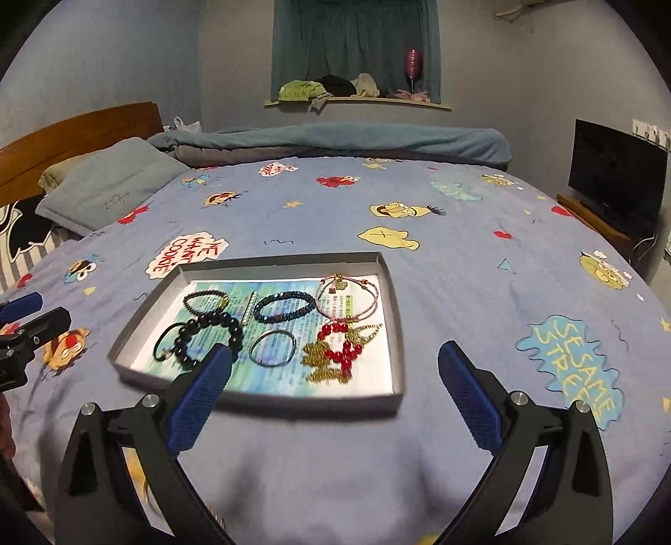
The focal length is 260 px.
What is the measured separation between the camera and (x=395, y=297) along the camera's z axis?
240 millimetres

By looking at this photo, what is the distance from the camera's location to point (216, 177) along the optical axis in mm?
868

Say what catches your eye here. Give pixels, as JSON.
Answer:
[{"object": "shallow grey tray", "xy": [394, 336]}, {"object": "large black bead bracelet", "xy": [210, 338]}, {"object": "silver bangle", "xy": [273, 348]}, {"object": "dark TV", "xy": [617, 176]}, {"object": "blue bead bracelet", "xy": [285, 306]}, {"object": "small dark bead bracelet", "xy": [206, 300]}]

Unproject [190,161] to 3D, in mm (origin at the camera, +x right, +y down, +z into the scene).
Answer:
(-703, -564, 1052)

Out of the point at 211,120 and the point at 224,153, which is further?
the point at 211,120

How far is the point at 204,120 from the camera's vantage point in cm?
192.8

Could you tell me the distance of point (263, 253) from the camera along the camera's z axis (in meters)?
0.398

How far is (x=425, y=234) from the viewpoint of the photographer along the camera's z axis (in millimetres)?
423

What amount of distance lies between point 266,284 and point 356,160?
80.7cm

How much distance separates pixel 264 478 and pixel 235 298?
222mm

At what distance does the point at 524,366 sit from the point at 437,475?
14.1 centimetres

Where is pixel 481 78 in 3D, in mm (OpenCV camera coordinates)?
(1314, -1734, 1482)

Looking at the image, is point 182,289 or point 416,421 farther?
point 182,289

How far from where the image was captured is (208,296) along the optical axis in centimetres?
32.1

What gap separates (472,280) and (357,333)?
0.182 m

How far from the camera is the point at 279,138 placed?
102.8 cm

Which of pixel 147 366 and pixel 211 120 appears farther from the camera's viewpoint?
pixel 211 120

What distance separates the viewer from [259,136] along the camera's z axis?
1.048 m
